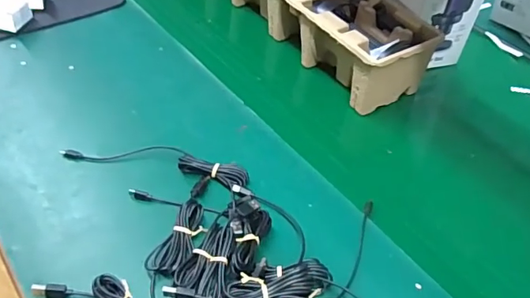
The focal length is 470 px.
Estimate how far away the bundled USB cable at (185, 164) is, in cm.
59.5
